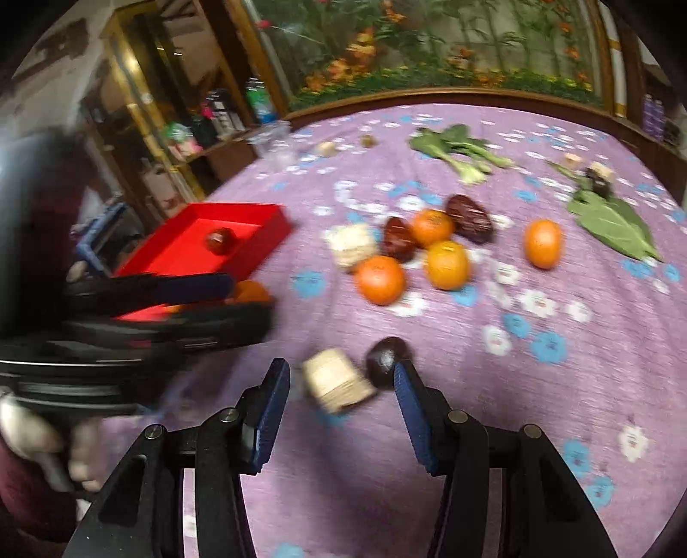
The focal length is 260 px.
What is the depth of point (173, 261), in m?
0.319
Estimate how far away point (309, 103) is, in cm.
118.1
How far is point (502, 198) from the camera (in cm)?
21.4
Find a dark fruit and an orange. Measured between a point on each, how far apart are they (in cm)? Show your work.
Dark fruit: pixel (390, 351), depth ≈ 12.9 cm
Orange: pixel (542, 241), depth ≈ 13.8 cm
Difference across the image ≈ 13.1 cm
Depth difference = 13.8 − 12.9 = 0.9 cm
Total distance = √(difference across the image² + depth difference²) = √(13.1² + 0.9²) = 13.1 cm
